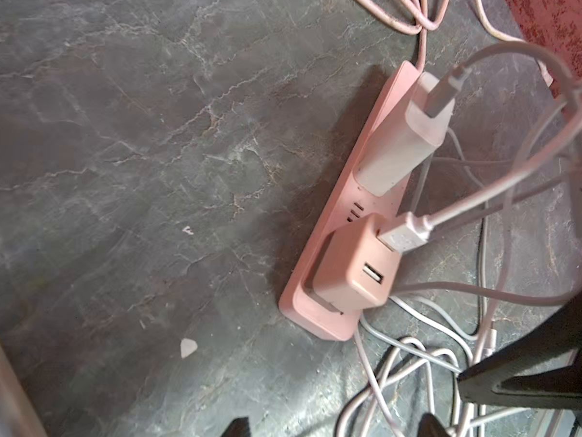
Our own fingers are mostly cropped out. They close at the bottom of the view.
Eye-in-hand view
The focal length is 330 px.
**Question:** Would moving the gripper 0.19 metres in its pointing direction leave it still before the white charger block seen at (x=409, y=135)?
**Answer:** no

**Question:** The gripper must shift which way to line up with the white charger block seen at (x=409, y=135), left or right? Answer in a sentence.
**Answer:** To line up with the white charger block seen at (x=409, y=135), the gripper must shift right.

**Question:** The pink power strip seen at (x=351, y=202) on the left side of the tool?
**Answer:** no

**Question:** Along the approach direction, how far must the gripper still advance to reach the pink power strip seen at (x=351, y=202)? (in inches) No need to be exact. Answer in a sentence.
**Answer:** Moving straight along its axis, the tool tip reaches the level of the pink power strip seen at (x=351, y=202) after 6 inches.

